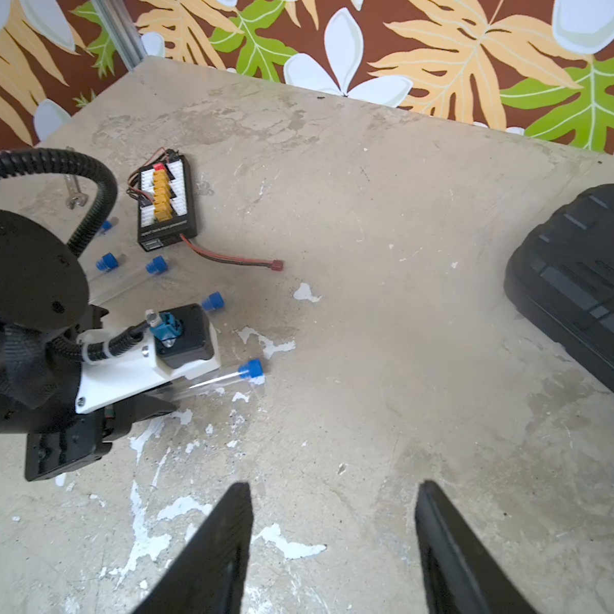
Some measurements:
Along the gripper's pointing direction, the blue stopper near (x=215, y=303) lies ahead of the fingertips by 26.7 centimetres.
Measured sideways from the fingers, the position of the test tube near (x=157, y=267) is 20.6 centimetres left.
To center on the blue stopper near (x=215, y=303), the arm must translate left.
The axial distance from the jaws to the test tube near (x=157, y=267) is 31.3 centimetres.
